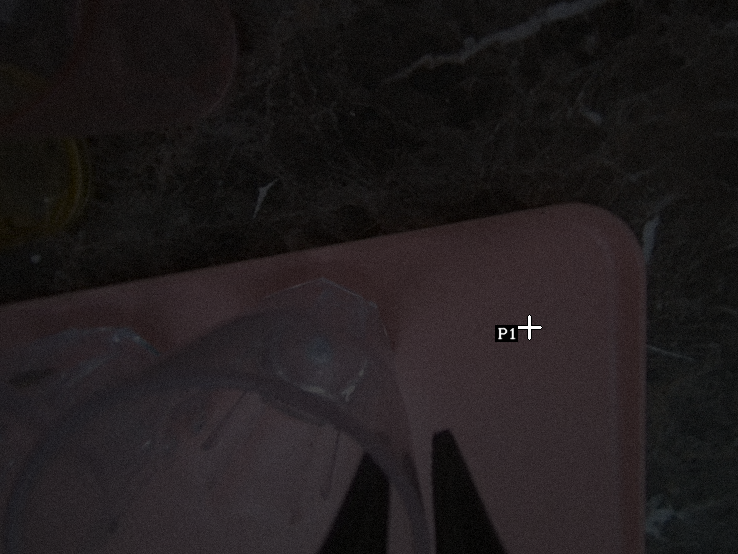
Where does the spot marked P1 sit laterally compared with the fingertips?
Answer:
57 mm right
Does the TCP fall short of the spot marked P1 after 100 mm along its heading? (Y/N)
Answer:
N
